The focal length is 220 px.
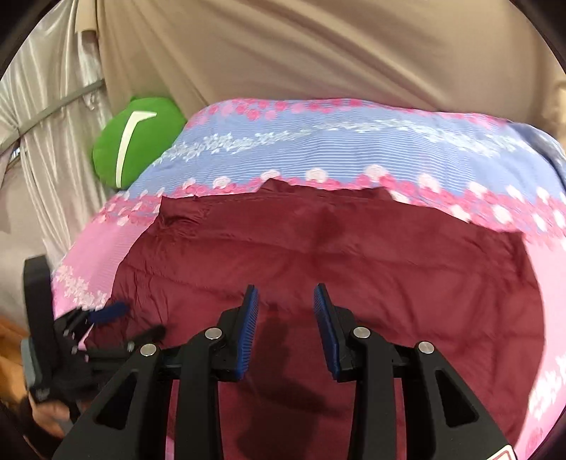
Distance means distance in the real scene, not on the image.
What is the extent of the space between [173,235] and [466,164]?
0.498 meters

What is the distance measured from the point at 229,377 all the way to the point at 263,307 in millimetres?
114

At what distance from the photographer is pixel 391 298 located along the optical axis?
0.146 meters

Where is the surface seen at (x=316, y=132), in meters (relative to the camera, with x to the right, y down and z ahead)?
(0.067, -0.219, 0.417)

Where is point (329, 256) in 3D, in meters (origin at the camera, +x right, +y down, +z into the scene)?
(0.035, 0.015, 0.170)

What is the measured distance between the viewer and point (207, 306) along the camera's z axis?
199 millimetres

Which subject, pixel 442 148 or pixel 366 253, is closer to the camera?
pixel 366 253

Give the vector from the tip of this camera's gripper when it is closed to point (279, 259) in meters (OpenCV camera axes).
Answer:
(-0.005, -0.019, 0.052)

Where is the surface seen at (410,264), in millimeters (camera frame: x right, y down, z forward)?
(103, 22, 158)

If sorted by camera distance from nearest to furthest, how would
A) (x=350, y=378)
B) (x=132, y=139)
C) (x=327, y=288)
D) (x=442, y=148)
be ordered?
(x=350, y=378)
(x=327, y=288)
(x=442, y=148)
(x=132, y=139)

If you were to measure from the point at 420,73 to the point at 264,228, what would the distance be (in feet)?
1.619

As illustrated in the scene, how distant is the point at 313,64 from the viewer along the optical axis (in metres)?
0.391

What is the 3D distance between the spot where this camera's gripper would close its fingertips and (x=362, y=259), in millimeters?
71

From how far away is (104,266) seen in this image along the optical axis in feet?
1.174

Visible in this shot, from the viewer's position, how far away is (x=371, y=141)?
355 millimetres

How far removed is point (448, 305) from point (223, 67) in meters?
0.676

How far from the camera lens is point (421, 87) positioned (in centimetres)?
34.4

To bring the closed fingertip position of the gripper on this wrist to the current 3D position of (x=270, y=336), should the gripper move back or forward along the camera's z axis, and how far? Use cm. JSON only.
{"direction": "forward", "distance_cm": 2.9}

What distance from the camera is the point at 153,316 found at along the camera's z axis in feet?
0.659

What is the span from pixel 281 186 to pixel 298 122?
0.855 feet

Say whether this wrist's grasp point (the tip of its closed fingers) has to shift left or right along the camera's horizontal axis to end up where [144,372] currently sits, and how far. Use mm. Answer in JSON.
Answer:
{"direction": "left", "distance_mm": 48}

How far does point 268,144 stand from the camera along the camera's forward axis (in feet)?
1.548

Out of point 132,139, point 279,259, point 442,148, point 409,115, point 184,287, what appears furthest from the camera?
point 132,139

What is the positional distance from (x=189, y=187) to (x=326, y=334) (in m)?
0.457

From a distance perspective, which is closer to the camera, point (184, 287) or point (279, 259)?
point (279, 259)

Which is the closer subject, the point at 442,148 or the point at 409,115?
the point at 442,148

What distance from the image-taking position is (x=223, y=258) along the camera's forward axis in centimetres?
19.8
